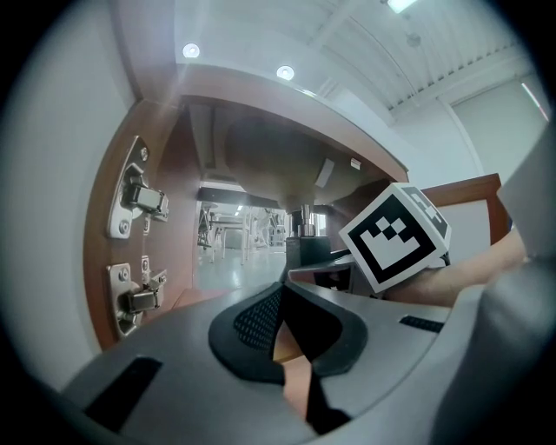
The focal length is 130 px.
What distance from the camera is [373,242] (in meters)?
0.11

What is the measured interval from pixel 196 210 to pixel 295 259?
1.110 ft

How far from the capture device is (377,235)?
106mm

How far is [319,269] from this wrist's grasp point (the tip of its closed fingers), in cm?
6.2

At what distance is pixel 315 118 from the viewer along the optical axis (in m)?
0.15

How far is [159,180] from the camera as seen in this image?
121 millimetres

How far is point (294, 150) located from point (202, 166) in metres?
0.29

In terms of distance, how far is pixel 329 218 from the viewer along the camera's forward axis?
60.8 cm

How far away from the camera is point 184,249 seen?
25.8cm

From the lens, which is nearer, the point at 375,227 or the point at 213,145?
the point at 375,227

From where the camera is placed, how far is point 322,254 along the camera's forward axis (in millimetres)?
211

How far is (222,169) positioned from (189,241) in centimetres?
22.8

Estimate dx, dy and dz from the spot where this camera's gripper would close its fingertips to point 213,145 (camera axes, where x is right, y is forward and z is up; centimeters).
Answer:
(-15.7, 14.5, 22.3)

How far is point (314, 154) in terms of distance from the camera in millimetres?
230

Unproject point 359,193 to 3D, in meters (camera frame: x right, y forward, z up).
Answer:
(0.310, 0.458, 0.105)

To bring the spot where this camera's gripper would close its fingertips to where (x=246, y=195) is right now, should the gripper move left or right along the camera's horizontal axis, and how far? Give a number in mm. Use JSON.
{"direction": "left", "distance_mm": 128}

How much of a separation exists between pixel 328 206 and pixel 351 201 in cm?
12.8

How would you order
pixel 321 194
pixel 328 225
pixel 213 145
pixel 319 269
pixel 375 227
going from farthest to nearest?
pixel 328 225 → pixel 321 194 → pixel 213 145 → pixel 319 269 → pixel 375 227

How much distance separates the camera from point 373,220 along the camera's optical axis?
4.33 inches

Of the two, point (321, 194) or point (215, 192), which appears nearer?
point (321, 194)

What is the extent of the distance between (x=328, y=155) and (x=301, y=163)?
5.7cm

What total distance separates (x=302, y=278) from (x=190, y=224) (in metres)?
0.30

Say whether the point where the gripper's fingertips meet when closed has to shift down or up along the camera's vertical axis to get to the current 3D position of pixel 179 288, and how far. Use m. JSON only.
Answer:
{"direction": "down", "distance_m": 0.085}

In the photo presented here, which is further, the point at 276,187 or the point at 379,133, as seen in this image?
the point at 379,133

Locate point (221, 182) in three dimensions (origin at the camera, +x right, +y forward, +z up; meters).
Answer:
(-0.209, 0.440, 0.135)

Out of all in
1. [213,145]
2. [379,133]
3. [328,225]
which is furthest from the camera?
[379,133]

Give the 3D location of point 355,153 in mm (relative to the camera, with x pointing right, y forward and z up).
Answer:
(126, 184, 110)
